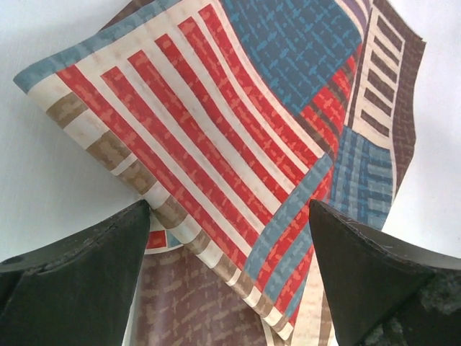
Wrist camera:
The left/right gap between the gripper fingers and the cloth at (238,111) measures 0.6 cm to the right.
The fingertips would draw even with the cloth at (238,111) after a forward move of 6.1 cm.
